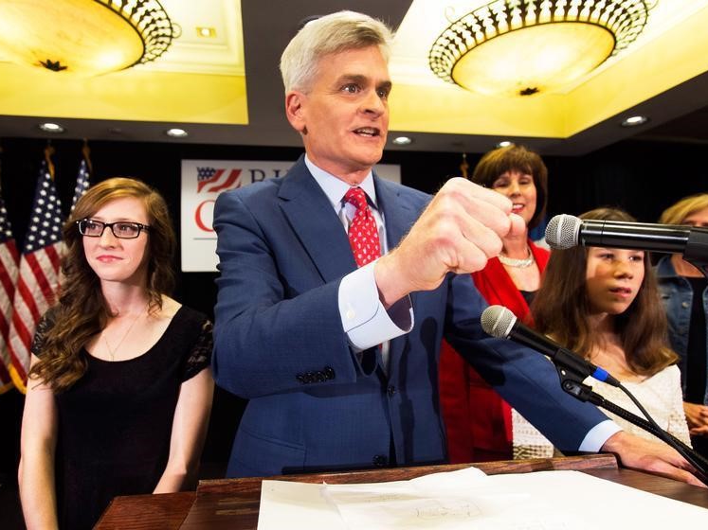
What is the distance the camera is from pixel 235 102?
175 inches

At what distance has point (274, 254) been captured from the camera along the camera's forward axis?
1087mm

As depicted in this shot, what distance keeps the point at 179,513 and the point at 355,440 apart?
0.43 meters

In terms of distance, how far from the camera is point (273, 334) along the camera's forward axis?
0.82 metres

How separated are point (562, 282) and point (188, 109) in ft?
11.6

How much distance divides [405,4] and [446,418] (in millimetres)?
2135

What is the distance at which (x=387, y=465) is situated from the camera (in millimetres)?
1018

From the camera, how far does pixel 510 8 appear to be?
9.11 ft

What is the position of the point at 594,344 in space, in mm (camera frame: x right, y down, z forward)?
(804, 264, 1774)

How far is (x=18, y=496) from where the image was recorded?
414 cm

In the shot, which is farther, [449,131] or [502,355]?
[449,131]

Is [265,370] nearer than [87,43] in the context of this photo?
Yes

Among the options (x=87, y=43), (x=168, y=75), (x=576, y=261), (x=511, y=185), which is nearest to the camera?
(x=576, y=261)

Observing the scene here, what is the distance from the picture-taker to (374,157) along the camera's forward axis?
1170 mm

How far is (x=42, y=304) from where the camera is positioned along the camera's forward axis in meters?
4.37

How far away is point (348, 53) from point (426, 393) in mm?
743

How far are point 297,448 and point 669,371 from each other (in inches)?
51.4

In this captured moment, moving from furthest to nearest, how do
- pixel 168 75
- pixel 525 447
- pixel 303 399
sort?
pixel 168 75 → pixel 525 447 → pixel 303 399

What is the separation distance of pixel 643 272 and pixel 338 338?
147 centimetres

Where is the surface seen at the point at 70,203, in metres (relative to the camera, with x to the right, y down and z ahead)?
(-2.56, -0.55, 4.90)

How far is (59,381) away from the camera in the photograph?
1.57 m

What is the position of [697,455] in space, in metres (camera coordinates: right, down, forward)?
(0.49, 0.27, 0.76)

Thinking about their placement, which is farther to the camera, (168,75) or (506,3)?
(168,75)
